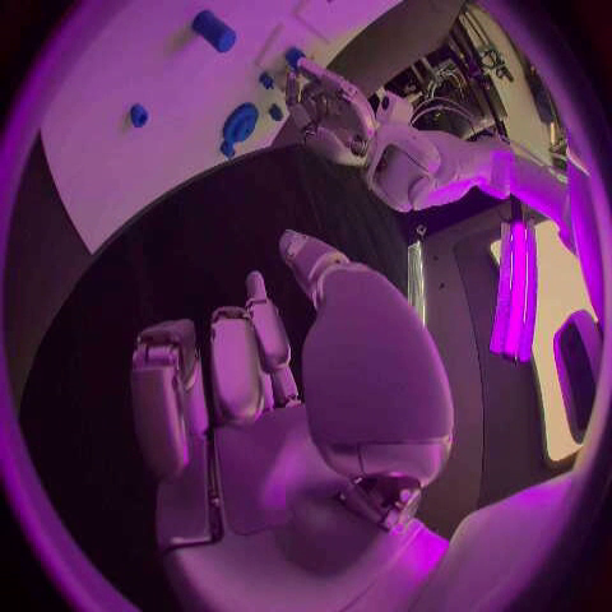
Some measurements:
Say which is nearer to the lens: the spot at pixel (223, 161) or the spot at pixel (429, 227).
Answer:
spot at pixel (223, 161)
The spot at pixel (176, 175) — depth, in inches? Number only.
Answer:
7.1
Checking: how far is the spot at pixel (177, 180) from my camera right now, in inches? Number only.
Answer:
7.6
